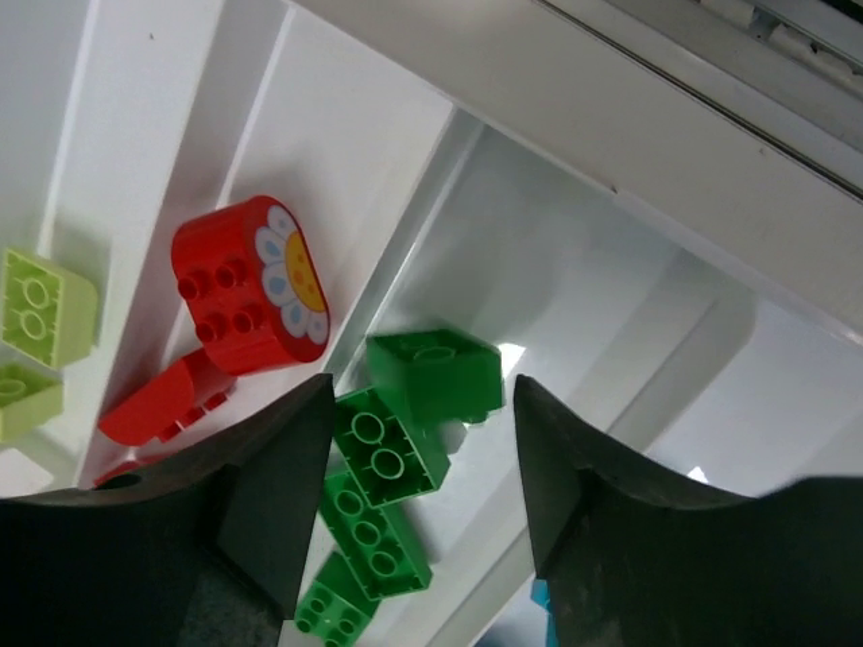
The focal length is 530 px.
<question>Is it wrong to say the green brick near [49, 303] isn't to the right of the adjoining red plastic brick near [240, 259]?</question>
<answer>no</answer>
<question>Which direction, left or right, in the image should the adjoining red plastic brick near [240, 259] be carried to place it onto the green brick near [49, 303]?</question>
<answer>left</answer>
